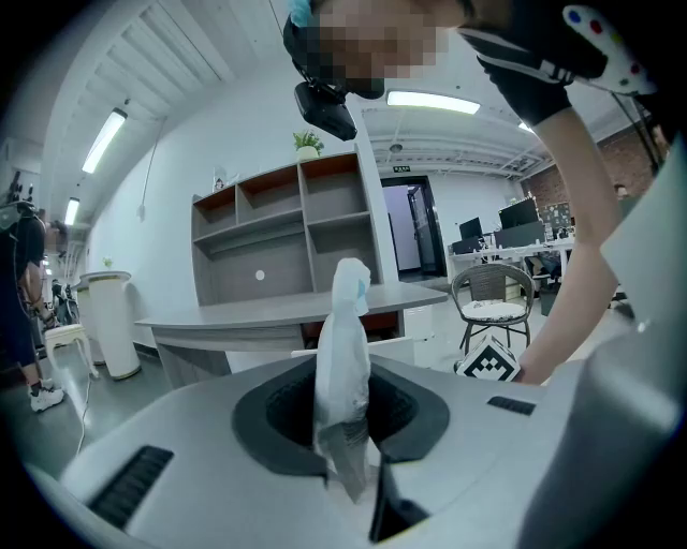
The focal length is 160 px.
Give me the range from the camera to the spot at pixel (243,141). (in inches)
The spot at pixel (243,141) sits 30.3 inches from the camera.
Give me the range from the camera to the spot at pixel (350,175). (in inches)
The spot at pixel (350,175) sits 28.9 inches from the camera.
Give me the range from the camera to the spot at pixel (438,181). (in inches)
The spot at pixel (438,181) sits 127.5 inches from the camera.
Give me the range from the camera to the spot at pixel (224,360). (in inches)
The spot at pixel (224,360) sits 30.9 inches from the camera.
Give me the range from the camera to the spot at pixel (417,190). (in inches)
The spot at pixel (417,190) sits 140.8 inches from the camera.
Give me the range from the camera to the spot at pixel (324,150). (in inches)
The spot at pixel (324,150) sits 29.2 inches from the camera.
